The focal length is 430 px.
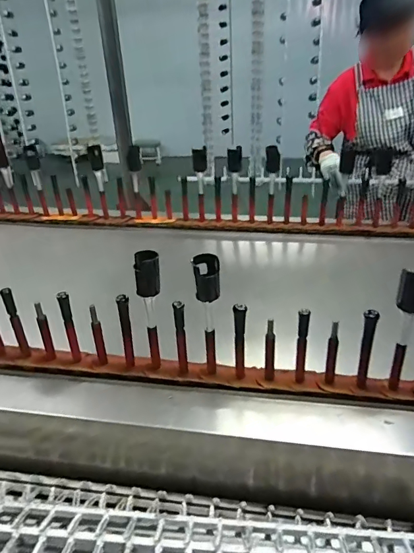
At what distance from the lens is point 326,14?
2245 mm

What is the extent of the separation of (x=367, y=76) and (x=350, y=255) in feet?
2.446

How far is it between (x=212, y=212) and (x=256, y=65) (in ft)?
5.348

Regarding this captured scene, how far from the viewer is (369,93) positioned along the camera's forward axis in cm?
160.3

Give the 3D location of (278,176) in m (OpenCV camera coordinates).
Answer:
(0.206, -0.288, 1.248)

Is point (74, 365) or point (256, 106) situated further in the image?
point (256, 106)

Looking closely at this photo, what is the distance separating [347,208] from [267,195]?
242 millimetres

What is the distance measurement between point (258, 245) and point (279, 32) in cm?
166.4

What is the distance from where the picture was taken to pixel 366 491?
2.518 ft

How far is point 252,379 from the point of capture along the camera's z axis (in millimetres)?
765

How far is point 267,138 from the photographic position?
2.676 meters

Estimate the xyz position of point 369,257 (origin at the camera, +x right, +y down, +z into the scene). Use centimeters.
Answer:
(48.7, -5.6, 129.7)

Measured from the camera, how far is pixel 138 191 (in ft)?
4.381

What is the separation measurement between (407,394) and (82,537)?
0.578m

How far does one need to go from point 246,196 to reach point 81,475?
0.864 m

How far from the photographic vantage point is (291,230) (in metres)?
1.321

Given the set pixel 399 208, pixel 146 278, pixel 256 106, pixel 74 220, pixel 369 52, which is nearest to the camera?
pixel 146 278

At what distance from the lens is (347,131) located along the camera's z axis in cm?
167.6

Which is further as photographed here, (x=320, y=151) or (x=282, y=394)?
(x=320, y=151)

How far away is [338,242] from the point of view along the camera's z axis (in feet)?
4.295

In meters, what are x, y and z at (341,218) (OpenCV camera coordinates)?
(0.400, -0.173, 1.286)

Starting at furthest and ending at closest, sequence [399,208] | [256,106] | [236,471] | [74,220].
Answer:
[256,106] > [74,220] > [399,208] > [236,471]

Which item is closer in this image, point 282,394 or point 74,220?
point 282,394
